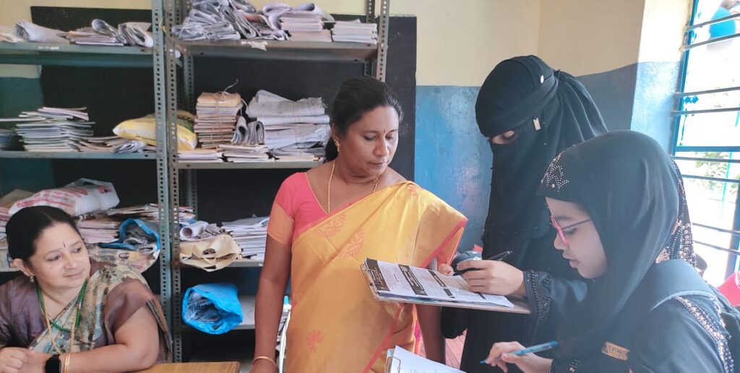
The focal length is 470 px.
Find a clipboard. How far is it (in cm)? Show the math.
Location: (433, 302)
Edges: (371, 288), (530, 312)
Size in the image = √((530 − 371)² + (312 − 288)²) = 161 px
Physical size ≈ 27.7 cm
Depth = focal length × physical size ÷ size in the image = 470 × 27.7 ÷ 161 = 80.9 cm
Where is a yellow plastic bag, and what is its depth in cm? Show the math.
Location: (150, 130)
Edges: (114, 128), (194, 133)
Size in the image = √((194 − 114)² + (133 − 128)²) = 80 px
Physical size ≈ 29.7 cm
Depth = focal length × physical size ÷ size in the image = 470 × 29.7 ÷ 80 = 174.5 cm
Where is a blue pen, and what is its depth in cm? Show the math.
Location: (530, 350)
Edges: (480, 362), (556, 343)
Size in the image = √((556 − 480)² + (362 − 343)²) = 78 px
Physical size ≈ 13.2 cm
Depth = focal length × physical size ÷ size in the image = 470 × 13.2 ÷ 78 = 79.5 cm
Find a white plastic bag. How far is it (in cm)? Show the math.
Location: (73, 197)
Edges: (11, 207), (118, 194)
Size in the image = √((118 − 11)² + (207 − 194)²) = 108 px
Physical size ≈ 40.5 cm
Depth = focal length × physical size ÷ size in the image = 470 × 40.5 ÷ 108 = 176.2 cm
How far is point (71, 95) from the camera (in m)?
1.95
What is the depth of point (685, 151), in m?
1.60
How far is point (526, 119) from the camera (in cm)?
93.0
